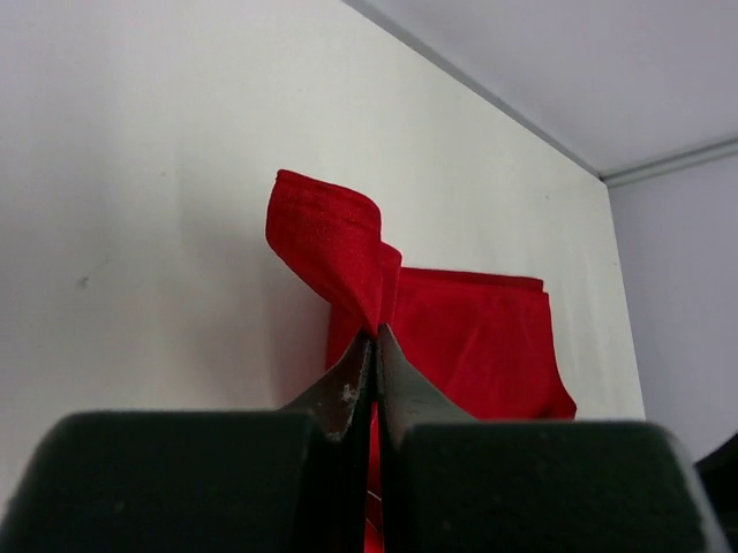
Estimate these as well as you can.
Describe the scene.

A dark gripper at the bottom of the view is pinching red cloth, with part of the cloth bunched up above the fingertips and more of it spread out behind. The cloth is over a plain white surface. A pale grey area with a strip along its edge is visible at the upper right.

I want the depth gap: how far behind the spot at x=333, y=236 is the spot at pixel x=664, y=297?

0.629 metres

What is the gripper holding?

It is pinching a piece of red cloth between its fingertips.

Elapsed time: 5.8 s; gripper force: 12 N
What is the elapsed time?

The elapsed time is 5.8 s.

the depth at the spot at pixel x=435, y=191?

0.363 metres

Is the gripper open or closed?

Closed, or nearly so.

